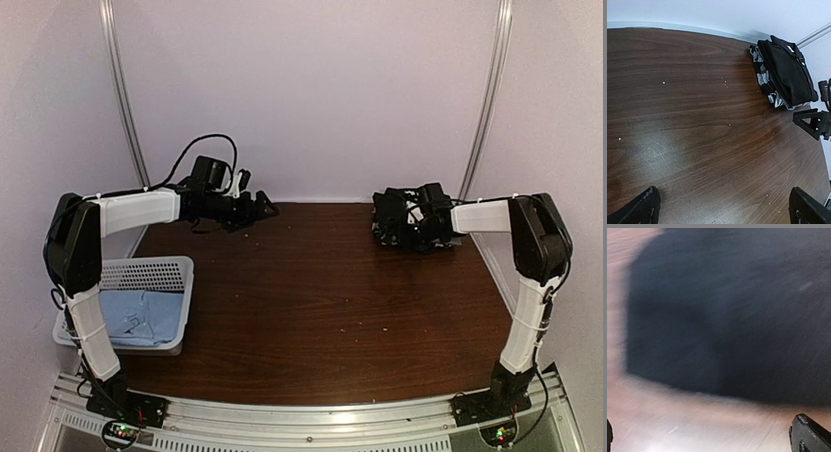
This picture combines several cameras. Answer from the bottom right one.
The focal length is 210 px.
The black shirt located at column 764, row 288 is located 9.3 cm from the end effector's fingertips.
